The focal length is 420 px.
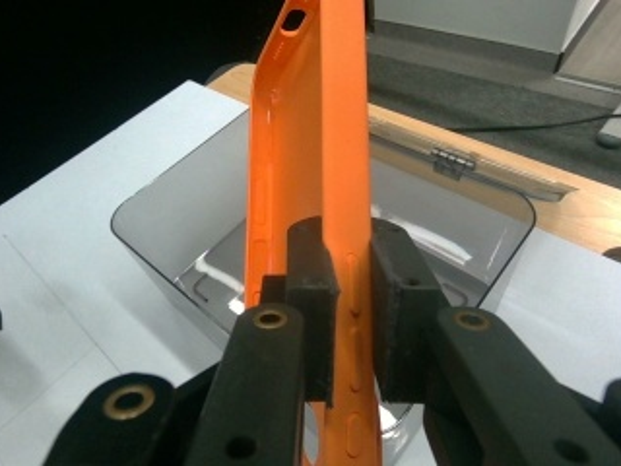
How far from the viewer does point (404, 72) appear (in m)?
1.704

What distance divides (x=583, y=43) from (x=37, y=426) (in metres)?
2.047

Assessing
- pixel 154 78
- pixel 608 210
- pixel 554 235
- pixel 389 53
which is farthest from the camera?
pixel 389 53

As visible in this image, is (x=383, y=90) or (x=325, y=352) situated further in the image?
(x=383, y=90)

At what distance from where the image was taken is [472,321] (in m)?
0.071

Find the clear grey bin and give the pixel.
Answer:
(185,233)

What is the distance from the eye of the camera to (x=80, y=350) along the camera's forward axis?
1.109 ft

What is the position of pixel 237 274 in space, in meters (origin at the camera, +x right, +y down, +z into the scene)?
(-0.063, 0.036, 0.362)

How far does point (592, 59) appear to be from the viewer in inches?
62.42

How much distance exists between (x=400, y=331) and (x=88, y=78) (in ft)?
3.500

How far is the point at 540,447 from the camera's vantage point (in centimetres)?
4.5

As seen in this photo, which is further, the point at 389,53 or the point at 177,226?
the point at 389,53

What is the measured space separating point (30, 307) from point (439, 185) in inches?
15.30

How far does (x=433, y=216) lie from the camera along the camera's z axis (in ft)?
1.220

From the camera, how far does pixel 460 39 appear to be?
1703 millimetres

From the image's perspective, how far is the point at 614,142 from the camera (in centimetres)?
127.7

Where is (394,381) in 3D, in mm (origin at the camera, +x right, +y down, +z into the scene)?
(15, 27, 78)

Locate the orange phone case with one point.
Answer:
(311, 166)

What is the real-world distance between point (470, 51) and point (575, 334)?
1688mm
